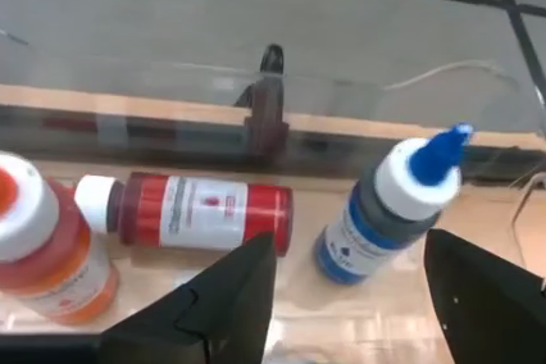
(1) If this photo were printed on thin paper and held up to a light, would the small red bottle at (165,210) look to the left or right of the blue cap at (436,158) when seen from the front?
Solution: left
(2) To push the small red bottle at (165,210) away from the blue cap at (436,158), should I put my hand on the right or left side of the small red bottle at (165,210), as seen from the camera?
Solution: right
